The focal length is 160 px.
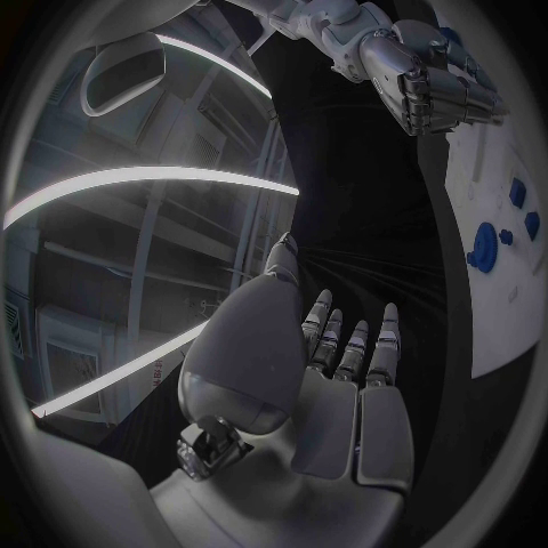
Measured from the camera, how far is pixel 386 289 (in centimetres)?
79.1

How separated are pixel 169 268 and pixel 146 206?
0.788 m

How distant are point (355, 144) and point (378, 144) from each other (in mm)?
189

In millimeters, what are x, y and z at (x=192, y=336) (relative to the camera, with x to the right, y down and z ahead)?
(-925, 538, 1507)

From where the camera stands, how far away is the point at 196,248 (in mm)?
2154

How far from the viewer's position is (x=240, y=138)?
8.681 ft

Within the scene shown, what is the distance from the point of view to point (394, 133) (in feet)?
2.240

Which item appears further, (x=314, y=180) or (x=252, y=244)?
(x=252, y=244)

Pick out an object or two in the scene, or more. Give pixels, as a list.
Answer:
- board (508, 309)

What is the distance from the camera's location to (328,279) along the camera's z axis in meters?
1.107

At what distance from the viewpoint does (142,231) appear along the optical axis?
1.489m

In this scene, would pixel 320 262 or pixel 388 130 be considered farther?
pixel 320 262

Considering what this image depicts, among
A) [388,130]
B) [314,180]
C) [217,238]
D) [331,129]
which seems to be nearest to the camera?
[388,130]

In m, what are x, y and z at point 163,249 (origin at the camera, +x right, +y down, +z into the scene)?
(-1.608, -0.292, 1.859)

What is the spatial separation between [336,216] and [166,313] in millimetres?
2631

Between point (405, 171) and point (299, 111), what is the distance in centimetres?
95.5

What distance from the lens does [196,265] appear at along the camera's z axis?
227.8 centimetres

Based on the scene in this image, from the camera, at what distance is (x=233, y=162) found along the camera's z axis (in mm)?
2668
